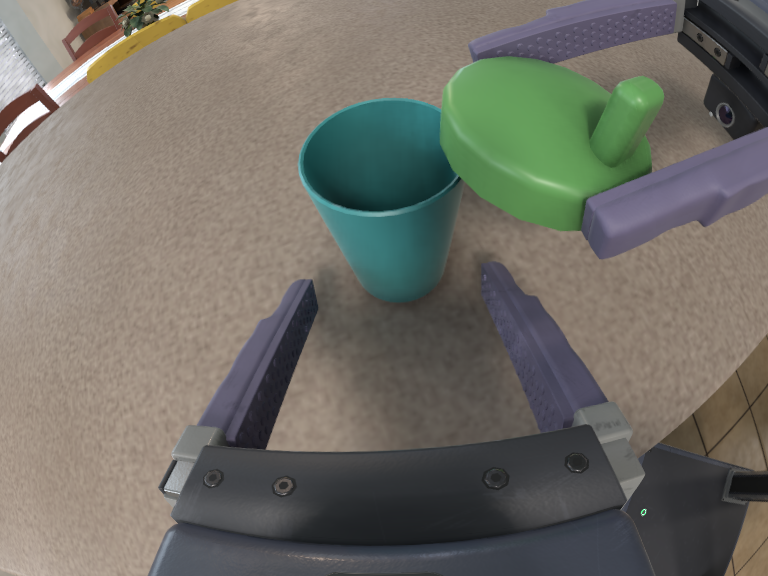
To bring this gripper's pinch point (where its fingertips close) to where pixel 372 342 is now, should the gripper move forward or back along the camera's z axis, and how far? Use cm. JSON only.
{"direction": "forward", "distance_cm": 1.9}

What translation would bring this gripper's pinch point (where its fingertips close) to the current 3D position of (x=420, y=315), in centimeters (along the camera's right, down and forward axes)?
(1.3, 1.6, 2.2)

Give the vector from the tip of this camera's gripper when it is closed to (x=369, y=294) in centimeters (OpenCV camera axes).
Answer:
(-1.5, 0.5, 3.1)

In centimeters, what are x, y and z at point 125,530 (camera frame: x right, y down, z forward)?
(-17.3, 16.2, 14.8)

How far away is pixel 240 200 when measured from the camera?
24.2 cm

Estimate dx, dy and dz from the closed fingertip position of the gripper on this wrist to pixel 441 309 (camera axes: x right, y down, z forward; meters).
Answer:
(0.025, 0.013, 0.022)

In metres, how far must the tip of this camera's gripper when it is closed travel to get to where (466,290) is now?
0.047

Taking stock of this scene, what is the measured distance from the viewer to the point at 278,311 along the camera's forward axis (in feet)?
0.454

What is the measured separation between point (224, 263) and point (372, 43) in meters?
0.292

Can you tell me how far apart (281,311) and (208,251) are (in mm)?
127

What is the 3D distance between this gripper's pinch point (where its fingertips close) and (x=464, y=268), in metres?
0.052

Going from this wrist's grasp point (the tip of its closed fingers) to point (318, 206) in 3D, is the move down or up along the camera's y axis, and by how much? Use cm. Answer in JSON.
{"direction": "up", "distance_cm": 2.9}

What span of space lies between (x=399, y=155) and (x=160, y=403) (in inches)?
8.12

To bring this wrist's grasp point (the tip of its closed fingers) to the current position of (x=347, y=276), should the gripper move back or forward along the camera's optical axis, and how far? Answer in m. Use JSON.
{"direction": "forward", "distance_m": 0.037}

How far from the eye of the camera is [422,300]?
19.4cm

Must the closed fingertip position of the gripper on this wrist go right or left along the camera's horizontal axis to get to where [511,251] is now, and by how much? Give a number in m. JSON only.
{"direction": "right", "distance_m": 0.070}

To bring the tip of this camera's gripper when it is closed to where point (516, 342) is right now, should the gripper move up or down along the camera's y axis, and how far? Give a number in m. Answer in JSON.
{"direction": "down", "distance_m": 0.019}

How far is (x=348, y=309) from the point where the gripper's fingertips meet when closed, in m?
0.041

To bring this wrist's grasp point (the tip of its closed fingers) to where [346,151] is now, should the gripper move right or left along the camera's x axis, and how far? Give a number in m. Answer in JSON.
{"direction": "left", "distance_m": 0.024}

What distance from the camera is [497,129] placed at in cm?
8.0
